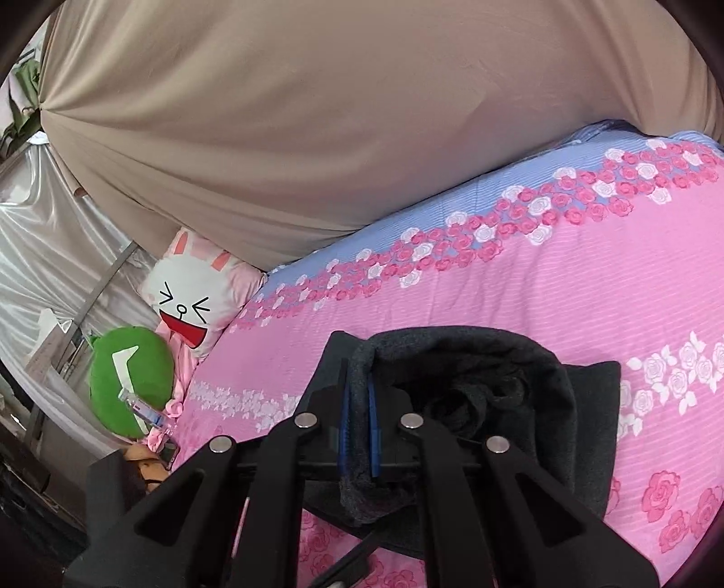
Input: Depth reading at the white bunny-face cushion?
Output: 712 millimetres.
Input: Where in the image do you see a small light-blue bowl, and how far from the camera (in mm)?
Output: No small light-blue bowl in this image.
Input: How far off is pixel [381, 428] from whoever took this picture?
Output: 76 millimetres.
Input: How far from the camera would you say pixel [577, 245] is?
Output: 230 millimetres.
Input: Point to a green plush.
Output: [135, 374]
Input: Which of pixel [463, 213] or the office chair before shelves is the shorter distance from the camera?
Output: Can't see any office chair before shelves.
